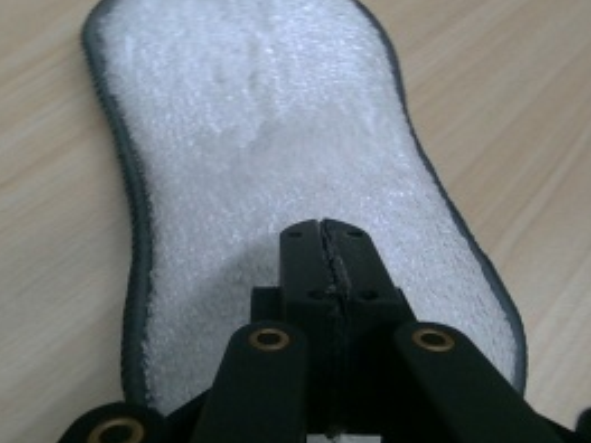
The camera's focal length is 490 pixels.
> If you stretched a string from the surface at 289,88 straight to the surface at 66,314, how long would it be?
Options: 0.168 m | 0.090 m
0.090 m
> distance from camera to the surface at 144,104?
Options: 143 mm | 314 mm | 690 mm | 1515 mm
143 mm
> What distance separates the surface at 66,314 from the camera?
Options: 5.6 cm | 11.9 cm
11.9 cm
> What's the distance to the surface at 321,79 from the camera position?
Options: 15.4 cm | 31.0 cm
15.4 cm
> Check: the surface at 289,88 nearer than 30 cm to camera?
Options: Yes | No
Yes
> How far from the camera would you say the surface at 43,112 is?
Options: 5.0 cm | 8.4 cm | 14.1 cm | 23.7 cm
14.1 cm
